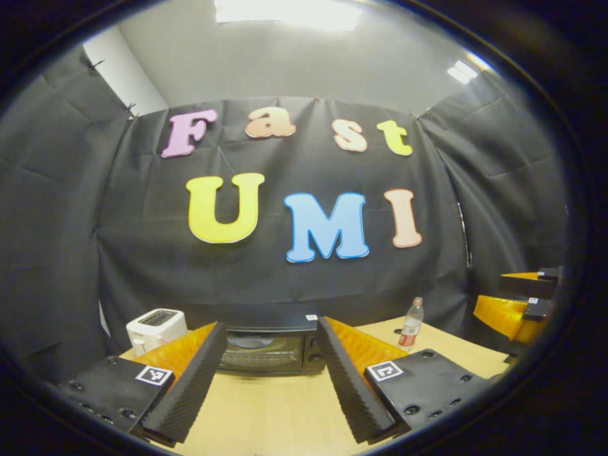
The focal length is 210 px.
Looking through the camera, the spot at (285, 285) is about 0.820 metres away.
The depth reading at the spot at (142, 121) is 0.883 metres.
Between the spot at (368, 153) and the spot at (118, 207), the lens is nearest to the spot at (118, 207).
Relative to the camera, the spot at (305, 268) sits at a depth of 0.844 metres.
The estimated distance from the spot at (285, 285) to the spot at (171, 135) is 1.156 metres.
